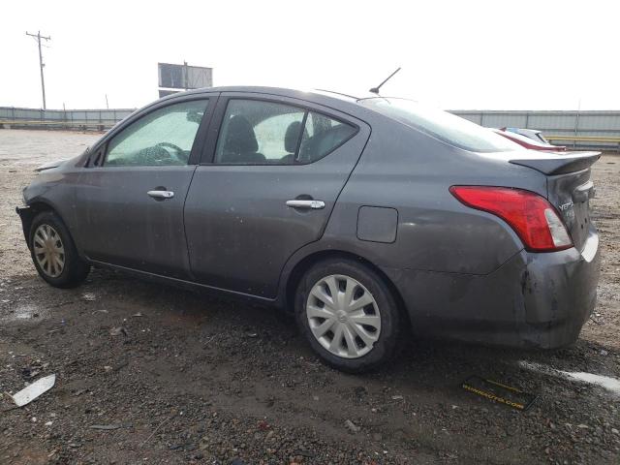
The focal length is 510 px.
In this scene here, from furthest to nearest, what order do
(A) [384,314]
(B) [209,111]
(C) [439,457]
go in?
(B) [209,111] > (A) [384,314] > (C) [439,457]

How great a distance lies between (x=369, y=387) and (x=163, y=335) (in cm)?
147

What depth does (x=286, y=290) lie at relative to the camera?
299 centimetres

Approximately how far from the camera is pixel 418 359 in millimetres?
3096

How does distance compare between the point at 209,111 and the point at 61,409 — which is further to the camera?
the point at 209,111

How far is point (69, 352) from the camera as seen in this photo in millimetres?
3176

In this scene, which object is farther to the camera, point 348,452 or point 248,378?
point 248,378

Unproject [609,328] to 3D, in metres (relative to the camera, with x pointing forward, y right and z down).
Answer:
(3.53, 2.08, 0.67)

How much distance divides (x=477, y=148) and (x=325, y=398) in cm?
155

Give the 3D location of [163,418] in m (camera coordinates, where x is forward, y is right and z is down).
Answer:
(2.48, -0.71, 0.91)

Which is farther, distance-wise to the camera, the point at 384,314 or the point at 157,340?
the point at 157,340

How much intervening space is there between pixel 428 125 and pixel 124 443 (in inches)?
87.4

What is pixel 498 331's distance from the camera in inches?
95.0

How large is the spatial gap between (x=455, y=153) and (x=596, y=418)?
4.79 ft

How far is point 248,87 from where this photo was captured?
3244 millimetres

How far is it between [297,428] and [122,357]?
1298mm

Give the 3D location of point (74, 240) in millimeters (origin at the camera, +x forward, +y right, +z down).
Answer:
(4043, -1871, 65)

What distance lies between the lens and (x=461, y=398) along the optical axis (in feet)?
8.77

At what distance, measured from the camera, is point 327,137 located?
2.87 meters

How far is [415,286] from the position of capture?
252 centimetres

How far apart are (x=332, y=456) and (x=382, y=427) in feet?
1.07

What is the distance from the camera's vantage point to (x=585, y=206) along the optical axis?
107 inches

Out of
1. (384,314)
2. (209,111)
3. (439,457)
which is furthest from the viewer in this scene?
(209,111)
